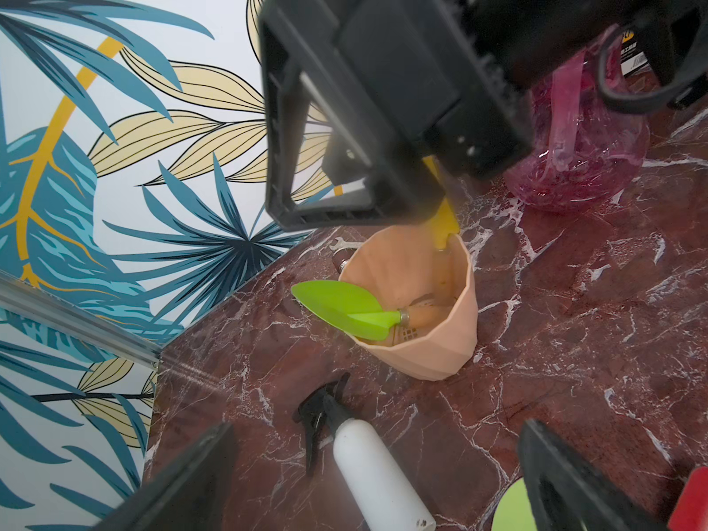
To center the gripper on the pink bottle near (581, 152), go left or right?
=> Right
What's the planar correction from the current tool axis to the white spray bottle near (374, 464)? [m]
=> 0.001 m left, 0.193 m down
Is the separation between the lime-green trowel and the tool tip below 0.4 m? (yes/no)
=> Yes
What is the up/down distance the TCP must travel in the tool frame to align with the pink bottle near (581, 152)? [m]
=> 0.042 m up
Teleop check — nudging the hand 0.04 m forward, would it still be short of the white spray bottle near (374, 464)? (yes/no)
=> Yes
